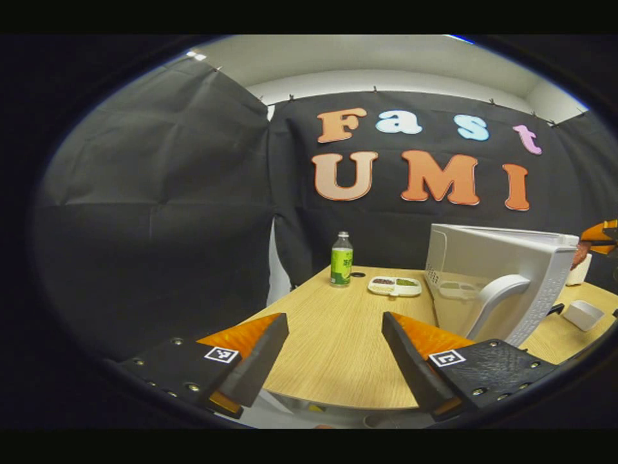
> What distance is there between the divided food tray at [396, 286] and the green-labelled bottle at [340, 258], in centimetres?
21.7 centimetres
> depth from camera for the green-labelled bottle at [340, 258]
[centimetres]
60.8 centimetres
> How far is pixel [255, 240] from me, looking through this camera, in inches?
41.2 inches
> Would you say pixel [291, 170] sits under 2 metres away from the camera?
yes
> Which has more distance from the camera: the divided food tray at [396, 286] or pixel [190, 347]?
the divided food tray at [396, 286]
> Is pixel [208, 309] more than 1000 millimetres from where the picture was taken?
no
